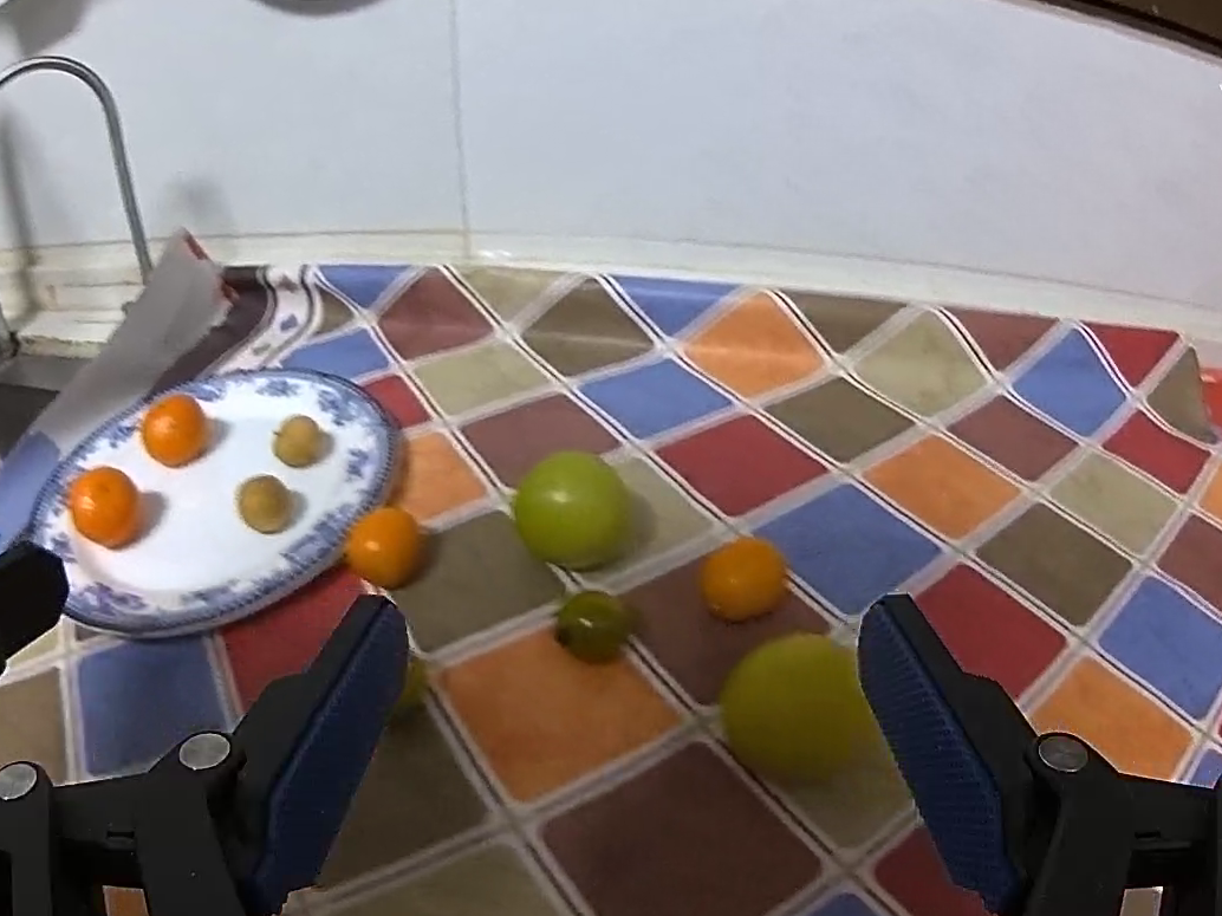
If I drag the small orange oval fruit located at 743,578 straight toward the small yellow-brown speckled fruit located at 265,504, which way does it move in the image, left or right?
A) right
B) left
=> B
Does nudging the small orange oval fruit located at 743,578 on its right side, as the camera sees it, move it closer or farther, relative to the small yellow-brown speckled fruit located at 265,504?
A) closer
B) farther
=> A
